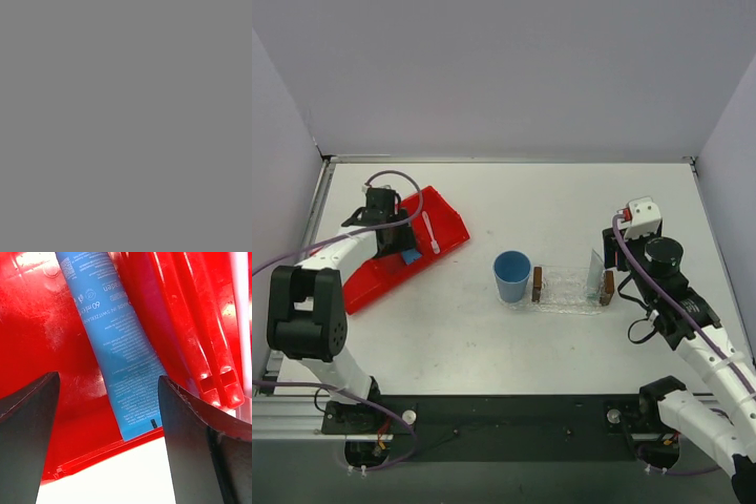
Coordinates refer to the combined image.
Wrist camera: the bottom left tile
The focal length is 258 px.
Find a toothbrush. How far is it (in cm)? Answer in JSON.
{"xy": [238, 288], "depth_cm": 16.1}
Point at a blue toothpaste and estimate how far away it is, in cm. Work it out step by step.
Position in the image: (105, 335)
Edges: (83, 324), (132, 306)
Apparent size = √((132 - 83)² + (324 - 306)²) = 52 px
Physical size ≈ 3.2 cm
Depth = focal length · physical size / apparent size = 258 · 3.2 / 52 = 15.9 cm
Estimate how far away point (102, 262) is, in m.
0.15
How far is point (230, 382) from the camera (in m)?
0.13
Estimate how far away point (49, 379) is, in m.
0.13
